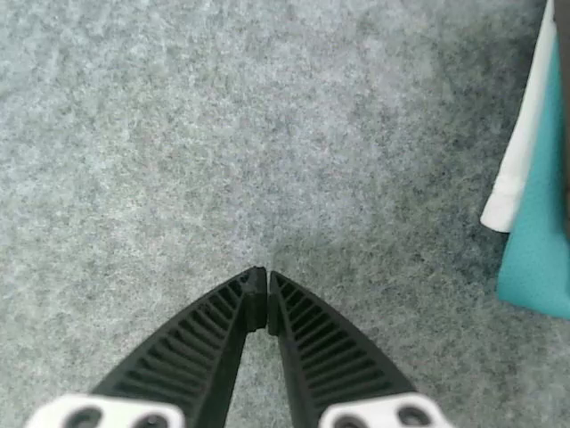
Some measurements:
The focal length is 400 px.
Query: What's the z-distance of the point at 378,227 from the camera (cm)? Format: JSON
Result: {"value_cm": 13.7}
Query: What's the z-distance of the point at 12,374 from the camera (cm)? Format: JSON
Result: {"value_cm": 13.7}
Query: What's the z-distance of the point at 544,386 from the camera (cm)? Format: JSON
Result: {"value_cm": 13.1}
